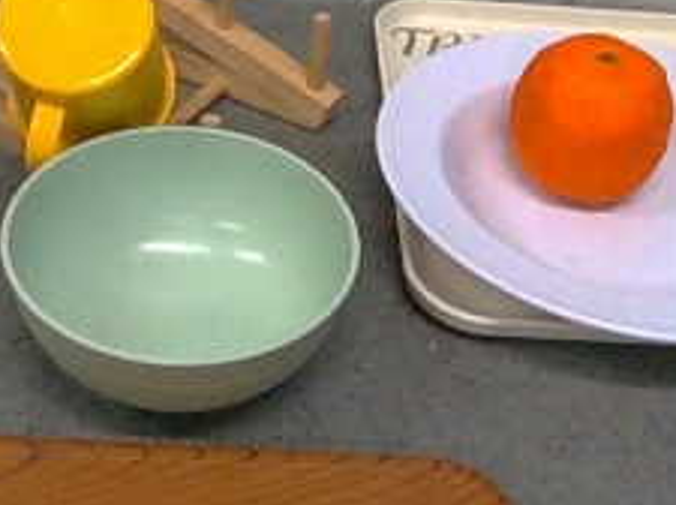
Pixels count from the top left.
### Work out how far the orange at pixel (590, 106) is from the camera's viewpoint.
I'd estimate 53.7 centimeters.

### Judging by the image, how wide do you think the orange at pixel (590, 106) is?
About 7.1 centimeters across.

